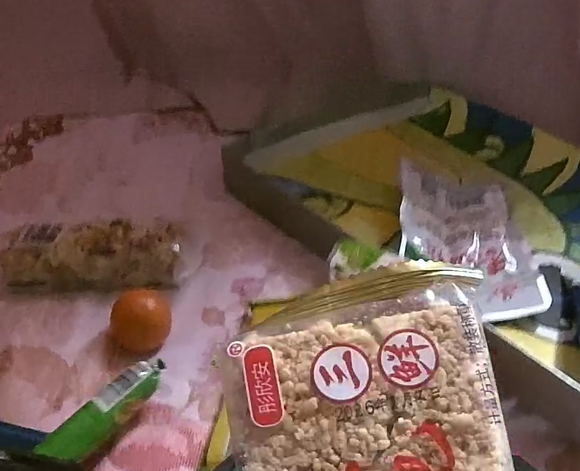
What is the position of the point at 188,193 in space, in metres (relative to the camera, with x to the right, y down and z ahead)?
(-0.079, -0.034, 0.412)

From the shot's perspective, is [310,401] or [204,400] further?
[204,400]

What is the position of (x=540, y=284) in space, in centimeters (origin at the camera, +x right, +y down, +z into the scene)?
(15.0, 2.6, 29.7)

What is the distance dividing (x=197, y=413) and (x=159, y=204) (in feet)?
0.62

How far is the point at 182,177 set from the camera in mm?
429

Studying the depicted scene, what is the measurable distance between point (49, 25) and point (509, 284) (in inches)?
22.48

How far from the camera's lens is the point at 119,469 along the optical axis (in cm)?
22.1

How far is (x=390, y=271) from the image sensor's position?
14.1 cm

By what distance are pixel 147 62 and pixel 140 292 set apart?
0.38 metres

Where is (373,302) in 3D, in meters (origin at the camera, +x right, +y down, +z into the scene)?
(0.021, 0.017, 0.135)

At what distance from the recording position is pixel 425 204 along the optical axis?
0.36 meters

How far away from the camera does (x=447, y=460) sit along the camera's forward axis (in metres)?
0.11

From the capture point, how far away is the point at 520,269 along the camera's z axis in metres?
0.31

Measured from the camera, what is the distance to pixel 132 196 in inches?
15.81

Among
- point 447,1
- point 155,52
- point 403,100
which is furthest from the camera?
point 155,52

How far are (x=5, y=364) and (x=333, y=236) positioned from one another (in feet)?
0.68

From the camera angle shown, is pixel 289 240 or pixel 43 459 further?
pixel 289 240

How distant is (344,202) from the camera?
402 mm

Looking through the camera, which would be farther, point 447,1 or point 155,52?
point 155,52

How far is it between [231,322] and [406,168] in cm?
17.6

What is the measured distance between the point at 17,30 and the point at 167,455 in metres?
0.55

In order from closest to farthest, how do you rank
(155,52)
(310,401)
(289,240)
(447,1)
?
1. (310,401)
2. (289,240)
3. (447,1)
4. (155,52)

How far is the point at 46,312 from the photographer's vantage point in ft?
0.98
